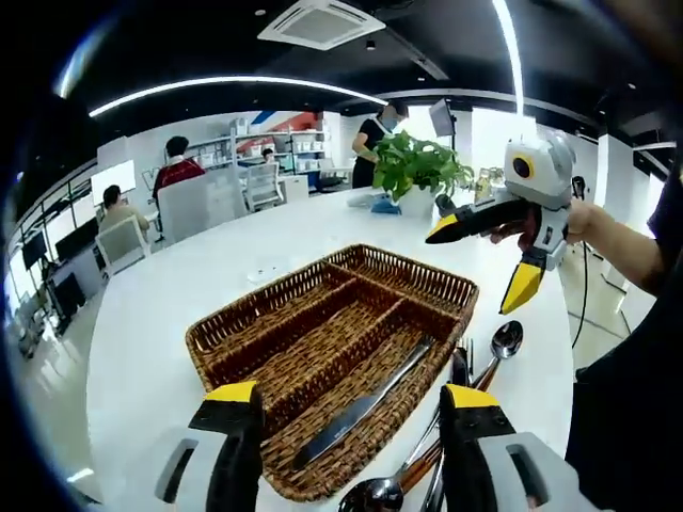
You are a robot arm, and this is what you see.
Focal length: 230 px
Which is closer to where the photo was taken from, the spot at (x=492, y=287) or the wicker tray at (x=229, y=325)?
the wicker tray at (x=229, y=325)
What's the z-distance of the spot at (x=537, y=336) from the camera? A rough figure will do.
26 cm
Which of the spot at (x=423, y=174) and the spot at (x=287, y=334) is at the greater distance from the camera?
the spot at (x=423, y=174)
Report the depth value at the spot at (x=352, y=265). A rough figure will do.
45 cm
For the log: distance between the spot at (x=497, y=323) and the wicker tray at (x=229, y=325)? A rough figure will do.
40 cm
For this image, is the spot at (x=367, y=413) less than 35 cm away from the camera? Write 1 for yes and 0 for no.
1
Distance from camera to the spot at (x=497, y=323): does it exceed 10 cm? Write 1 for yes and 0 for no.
1
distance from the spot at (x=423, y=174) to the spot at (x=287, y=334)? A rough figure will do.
63 cm
